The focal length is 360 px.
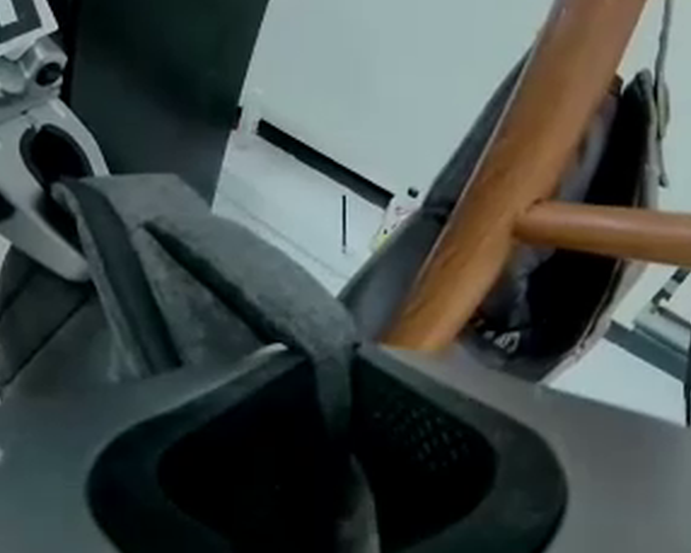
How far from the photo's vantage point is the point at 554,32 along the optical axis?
0.10 metres

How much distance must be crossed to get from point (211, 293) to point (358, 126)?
3.418ft

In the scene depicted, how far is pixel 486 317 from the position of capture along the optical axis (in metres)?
0.25

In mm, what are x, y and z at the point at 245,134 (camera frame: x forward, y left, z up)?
(1194, 361, 493)

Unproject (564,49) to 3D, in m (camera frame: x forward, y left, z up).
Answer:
(0.100, -0.079, 0.075)

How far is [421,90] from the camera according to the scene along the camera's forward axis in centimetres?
92.1

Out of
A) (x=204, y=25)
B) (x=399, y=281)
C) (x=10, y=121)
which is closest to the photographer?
(x=10, y=121)

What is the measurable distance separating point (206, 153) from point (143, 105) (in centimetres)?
21.6

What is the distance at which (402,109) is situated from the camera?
0.97 meters

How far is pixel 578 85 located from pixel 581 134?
0.02 m

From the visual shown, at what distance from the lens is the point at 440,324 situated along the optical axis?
17.8cm

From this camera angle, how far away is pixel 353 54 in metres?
0.95

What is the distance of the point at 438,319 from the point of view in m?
0.18

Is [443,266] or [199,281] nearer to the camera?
[199,281]

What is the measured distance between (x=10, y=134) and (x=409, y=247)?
24.7 centimetres

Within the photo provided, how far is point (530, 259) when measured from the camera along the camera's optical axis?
187 millimetres

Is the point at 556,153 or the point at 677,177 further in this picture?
the point at 677,177

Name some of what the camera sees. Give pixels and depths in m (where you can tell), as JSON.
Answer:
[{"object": "thin webbing strap", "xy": [129, 259]}, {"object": "peg", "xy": [648, 240], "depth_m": 0.100}]
